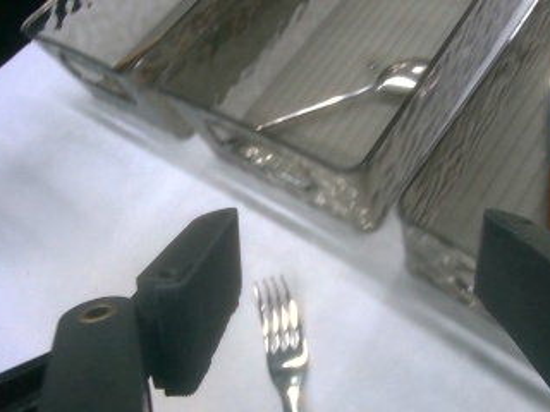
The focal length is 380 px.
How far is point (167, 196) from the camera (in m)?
0.293
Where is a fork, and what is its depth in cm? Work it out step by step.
Position in the image: (286, 344)
Edge pixels: (266, 347), (305, 340)
Apparent size = √((305 − 266)² + (347 − 340)²) = 40 px
Actual size ≈ 2.4 cm
Depth = focal length × actual size ÷ apparent size = 380 × 2.4 ÷ 40 = 22.8 cm
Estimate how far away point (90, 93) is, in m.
0.375
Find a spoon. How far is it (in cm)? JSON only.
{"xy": [396, 81], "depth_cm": 29.0}
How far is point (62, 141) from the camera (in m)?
0.350
